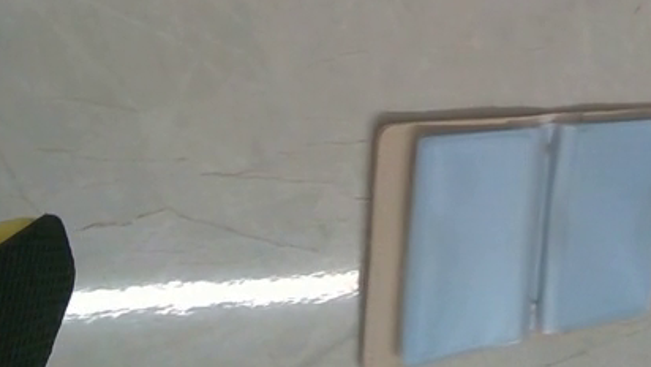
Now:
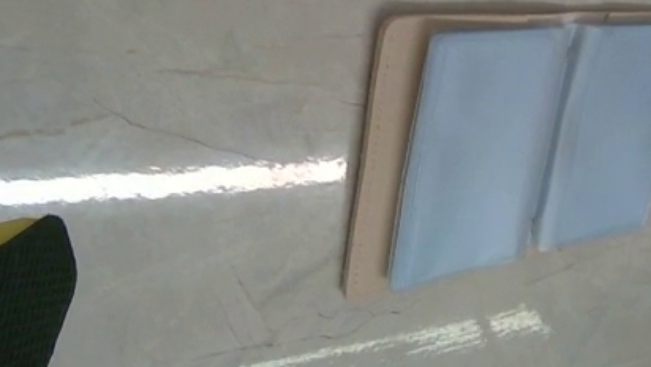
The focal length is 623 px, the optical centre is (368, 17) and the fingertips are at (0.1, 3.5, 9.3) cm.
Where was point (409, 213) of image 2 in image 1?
[414, 296]
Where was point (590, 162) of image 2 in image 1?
[582, 248]
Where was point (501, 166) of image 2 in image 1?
[495, 252]
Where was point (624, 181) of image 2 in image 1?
[621, 266]
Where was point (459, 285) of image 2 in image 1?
[471, 366]
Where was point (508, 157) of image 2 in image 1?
[500, 244]
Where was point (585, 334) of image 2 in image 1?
out of view
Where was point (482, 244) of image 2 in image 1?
[486, 325]
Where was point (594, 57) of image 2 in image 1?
[574, 152]
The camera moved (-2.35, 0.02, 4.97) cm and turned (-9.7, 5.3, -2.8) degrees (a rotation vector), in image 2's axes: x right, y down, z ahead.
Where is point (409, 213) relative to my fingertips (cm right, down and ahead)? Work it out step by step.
Same point in image 1: (414, 296)
Lens distortion: small
Corrected for the turn = (414, 296) rotated by (9.7, -5.3, 2.8) degrees = (345, 177)
Shift in x = 345 − 409 = -64 px
Pixels from centre = 345 − 368 = -23 px
Depth = (focal length × move right − pixels from centre × move ahead) / shift = (623 × (-2.35) − (-23) × 4.97) / (-64) = (-1464.05 − (-114.31)) / (-64) = -1349.74 / (-64) = 21.1 cm
Right of the camera = (x − centre x) × depth / focal length = (409 − 368) × 21.1 / 623 = 1.4 cm
Down from the camera = (y − centre y) × depth / focal length = (213 − 17) × 21.1 / 623 = 6.6 cm
Offset = (right, down, depth) − fingertips = (1.4, 6.6, 21.1) − (0.1, 3.5, 9.3) = (1.3, 3.1, 11.8) cm
Between the fingers? no
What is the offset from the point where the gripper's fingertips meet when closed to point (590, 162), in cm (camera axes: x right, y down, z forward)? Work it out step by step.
Same point in image 1: (582, 248)
Lens distortion: small
Corrected for the turn = (582, 248) rotated by (9.7, -5.3, 2.8) degrees = (503, 138)
Shift in x = 503 − 590 = -87 px
Pixels from centre = 503 − 368 = 135 px
Depth = (focal length × move right − pixels from centre × move ahead) / shift = (623 × (-2.35) − 135 × 4.97) / (-87) = (-1464.05 − 670.95) / (-87) = -2135 / (-87) = 24.5 cm
Right of the camera = (x − centre x) × depth / focal length = (590 − 368) × 24.5 / 623 = 8.7 cm
Down from the camera = (y − centre y) × depth / focal length = (162 − 17) × 24.5 / 623 = 5.7 cm
Offset = (right, down, depth) − fingertips = (8.7, 5.7, 24.5) − (0.1, 3.5, 9.3) = (8.6, 2.2, 15.2) cm
Between the fingers? no
